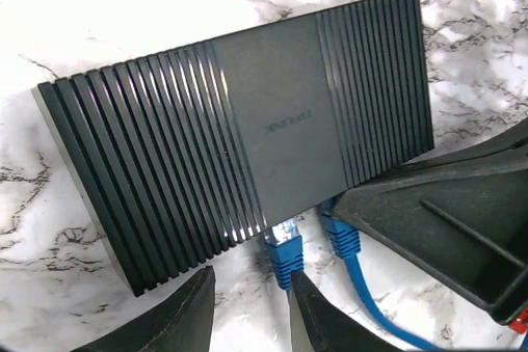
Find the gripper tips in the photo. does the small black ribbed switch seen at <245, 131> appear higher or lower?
Higher.
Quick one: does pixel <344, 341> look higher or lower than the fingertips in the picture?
Lower.
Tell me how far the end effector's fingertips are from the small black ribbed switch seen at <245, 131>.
0.053 m.
